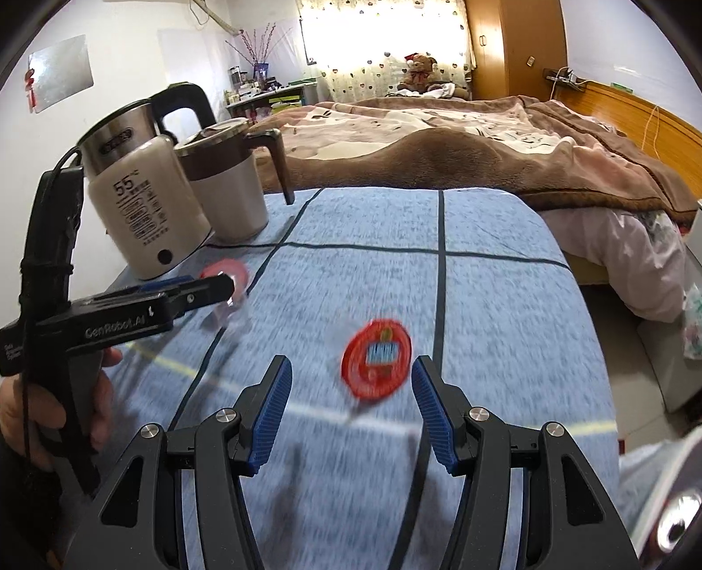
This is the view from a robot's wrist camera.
farther one between the spot at pixel (290,347) and the spot at pixel (441,507) = spot at pixel (290,347)
sensor-to-spot at pixel (267,199) distance (inches) = 14.5
the spot at pixel (483,95) depth (from camera) (inches) = 65.2
camera depth of the spot at pixel (197,98) (inches) = 9.7
larger camera distance the spot at pixel (367,300) or the spot at pixel (571,208) = spot at pixel (571,208)
the spot at pixel (197,98) to the spot at pixel (441,507) straight line (inches) = 17.8
point-to-point distance the spot at pixel (483,95)–the spot at pixel (367,300) (inches) = 95.5
